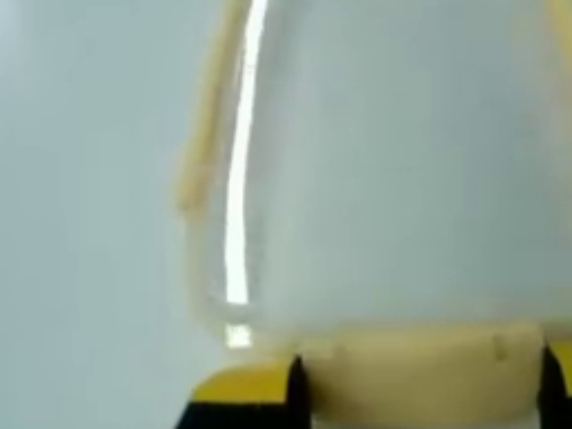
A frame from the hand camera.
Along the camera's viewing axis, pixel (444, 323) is 12.6 centimetres out.
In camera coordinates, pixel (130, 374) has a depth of 14.5 centimetres.
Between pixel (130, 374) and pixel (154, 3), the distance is 19.4 centimetres.
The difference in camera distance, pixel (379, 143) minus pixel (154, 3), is -8.2 centimetres.
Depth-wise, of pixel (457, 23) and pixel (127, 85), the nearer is pixel (457, 23).
